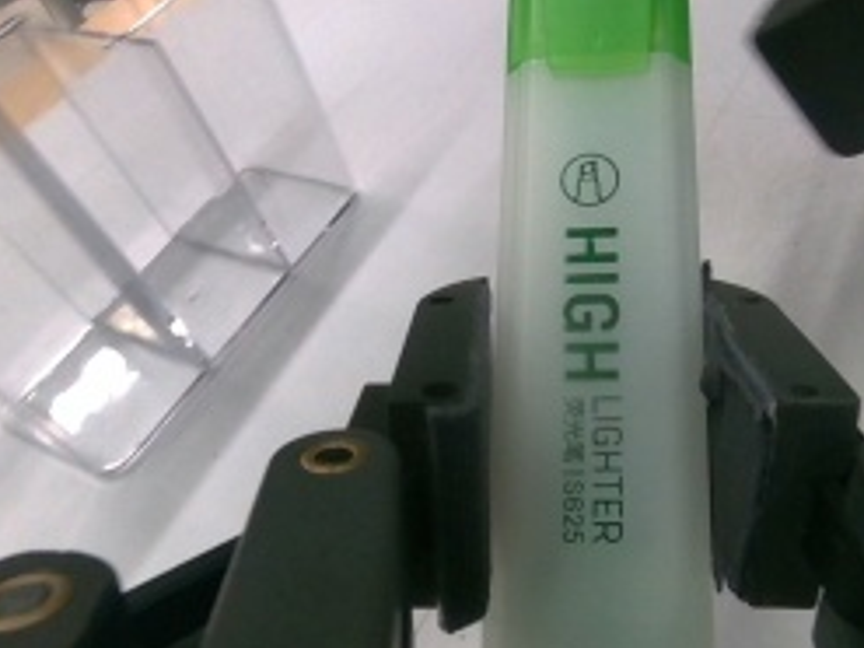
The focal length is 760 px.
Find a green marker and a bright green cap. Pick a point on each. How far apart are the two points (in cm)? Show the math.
Green marker: pixel (599, 611), depth ≈ 7.6 cm
Bright green cap: pixel (592, 36), depth ≈ 8.6 cm
Difference in the image plane ≈ 6.2 cm
Depth difference = 8.6 − 7.6 = 1.0 cm
Distance = √(difference in the image plane² + depth difference²) = √(6.2² + 1.0²) = 6.3 cm
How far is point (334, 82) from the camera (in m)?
0.315
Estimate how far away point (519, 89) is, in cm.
8.8
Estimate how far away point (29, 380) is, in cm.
18.4
